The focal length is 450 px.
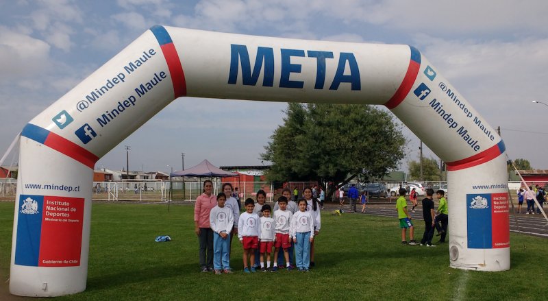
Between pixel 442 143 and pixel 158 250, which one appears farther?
pixel 158 250

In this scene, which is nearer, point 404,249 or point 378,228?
point 404,249

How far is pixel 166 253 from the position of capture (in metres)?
10.6

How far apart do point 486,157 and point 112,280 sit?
6.99m

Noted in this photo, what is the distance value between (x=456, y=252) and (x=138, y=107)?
20.6ft

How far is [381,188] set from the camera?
39438 millimetres

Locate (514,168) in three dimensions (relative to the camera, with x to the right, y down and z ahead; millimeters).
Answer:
(5191, 385, 9750)

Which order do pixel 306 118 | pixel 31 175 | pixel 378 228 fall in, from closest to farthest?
1. pixel 31 175
2. pixel 378 228
3. pixel 306 118

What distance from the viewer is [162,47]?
6945mm

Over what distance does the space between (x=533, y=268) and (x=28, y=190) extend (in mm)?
8821

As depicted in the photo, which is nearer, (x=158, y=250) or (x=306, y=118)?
(x=158, y=250)

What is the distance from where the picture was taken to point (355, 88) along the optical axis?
7.86 meters

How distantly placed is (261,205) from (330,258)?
7.20ft

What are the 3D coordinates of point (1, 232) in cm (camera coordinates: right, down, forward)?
(-888, 265, 1466)

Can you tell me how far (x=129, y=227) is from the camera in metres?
16.2

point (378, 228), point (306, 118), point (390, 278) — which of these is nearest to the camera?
point (390, 278)

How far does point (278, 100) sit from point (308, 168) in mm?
28155

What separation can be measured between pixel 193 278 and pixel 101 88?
139 inches

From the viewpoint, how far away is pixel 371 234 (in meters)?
14.1

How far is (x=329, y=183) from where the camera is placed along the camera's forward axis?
37.2 m

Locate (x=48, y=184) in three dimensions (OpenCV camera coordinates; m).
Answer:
(-3.21, 0.49, 6.43)

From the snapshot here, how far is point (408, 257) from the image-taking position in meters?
9.70

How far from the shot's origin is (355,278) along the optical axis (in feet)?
25.3
